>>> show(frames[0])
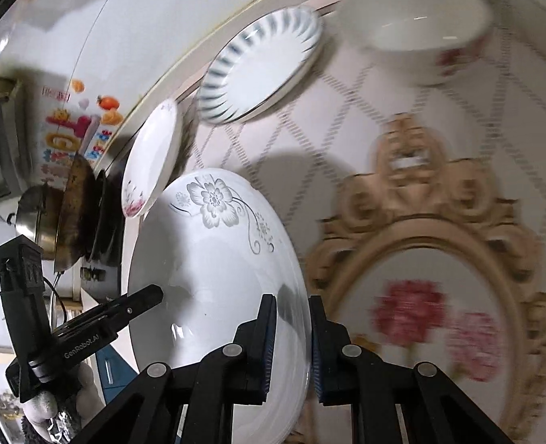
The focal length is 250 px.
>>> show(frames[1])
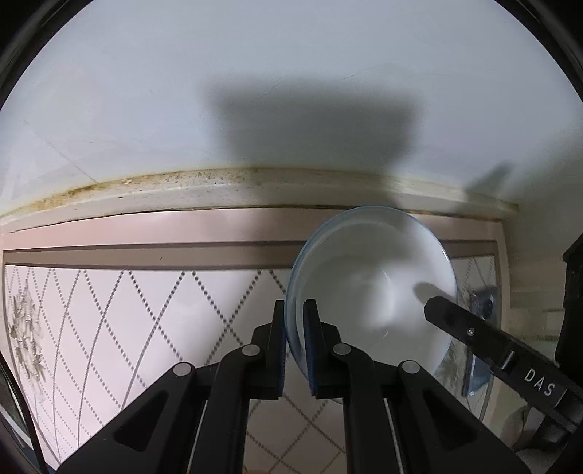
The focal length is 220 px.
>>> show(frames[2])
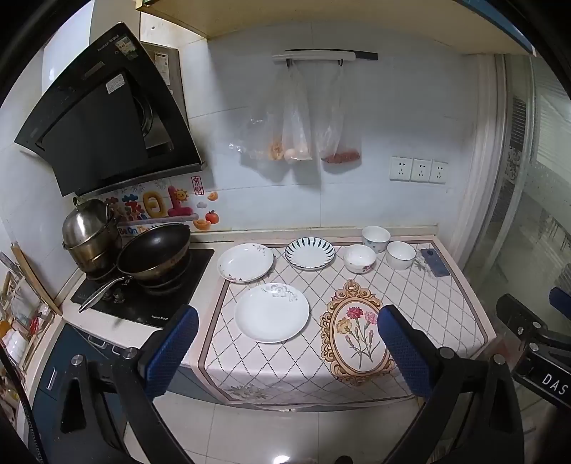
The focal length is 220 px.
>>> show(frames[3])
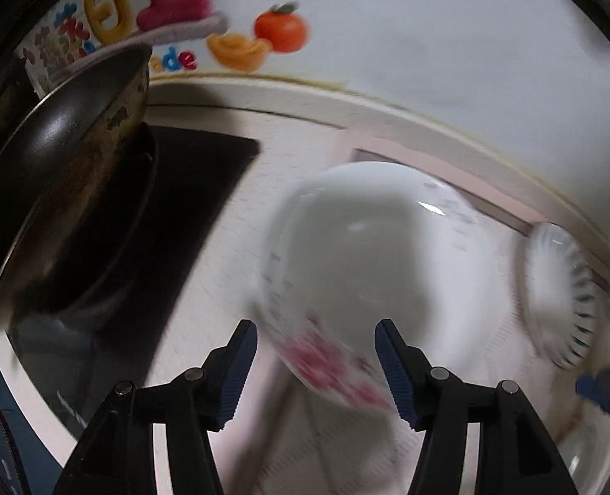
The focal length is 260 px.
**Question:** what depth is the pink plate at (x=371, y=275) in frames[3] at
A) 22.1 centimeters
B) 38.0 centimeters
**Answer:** A)

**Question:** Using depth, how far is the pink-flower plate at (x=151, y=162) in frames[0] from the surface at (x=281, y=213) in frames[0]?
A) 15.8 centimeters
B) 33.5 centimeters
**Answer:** B)

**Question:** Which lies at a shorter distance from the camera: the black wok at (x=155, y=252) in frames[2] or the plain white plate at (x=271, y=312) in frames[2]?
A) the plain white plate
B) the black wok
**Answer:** A)

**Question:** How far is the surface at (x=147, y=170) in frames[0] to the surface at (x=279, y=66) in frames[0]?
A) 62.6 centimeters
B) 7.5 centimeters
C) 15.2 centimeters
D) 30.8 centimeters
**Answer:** D)

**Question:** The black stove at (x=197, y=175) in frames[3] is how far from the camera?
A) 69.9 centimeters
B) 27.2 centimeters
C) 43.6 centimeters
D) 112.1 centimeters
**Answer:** B)

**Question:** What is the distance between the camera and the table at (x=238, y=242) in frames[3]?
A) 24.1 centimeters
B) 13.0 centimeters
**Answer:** A)

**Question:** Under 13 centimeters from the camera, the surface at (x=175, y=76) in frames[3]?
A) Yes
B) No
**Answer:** B)

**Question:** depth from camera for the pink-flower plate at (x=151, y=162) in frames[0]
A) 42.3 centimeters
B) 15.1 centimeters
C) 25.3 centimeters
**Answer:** A)

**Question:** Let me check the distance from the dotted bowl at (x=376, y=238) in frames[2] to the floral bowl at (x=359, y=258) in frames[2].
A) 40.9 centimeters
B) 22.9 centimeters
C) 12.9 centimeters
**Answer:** C)

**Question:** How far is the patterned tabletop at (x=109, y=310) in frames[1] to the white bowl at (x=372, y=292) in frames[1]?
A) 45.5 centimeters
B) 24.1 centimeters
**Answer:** B)

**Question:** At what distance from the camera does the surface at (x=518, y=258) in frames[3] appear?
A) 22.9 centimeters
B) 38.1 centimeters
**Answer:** A)

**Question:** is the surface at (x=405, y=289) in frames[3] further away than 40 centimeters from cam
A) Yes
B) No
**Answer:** B)

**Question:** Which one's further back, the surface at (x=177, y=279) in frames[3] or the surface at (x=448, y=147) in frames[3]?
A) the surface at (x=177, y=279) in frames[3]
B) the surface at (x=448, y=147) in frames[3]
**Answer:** B)

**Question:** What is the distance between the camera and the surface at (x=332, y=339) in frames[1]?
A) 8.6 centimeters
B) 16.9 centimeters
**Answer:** A)

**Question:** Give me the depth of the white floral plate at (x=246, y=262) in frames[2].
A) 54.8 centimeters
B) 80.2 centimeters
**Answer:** B)

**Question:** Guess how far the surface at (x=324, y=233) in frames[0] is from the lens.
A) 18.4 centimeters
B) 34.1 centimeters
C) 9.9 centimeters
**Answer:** A)

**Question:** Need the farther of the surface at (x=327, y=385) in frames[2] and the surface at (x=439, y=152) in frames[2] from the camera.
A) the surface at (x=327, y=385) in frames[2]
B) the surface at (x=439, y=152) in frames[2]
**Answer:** B)

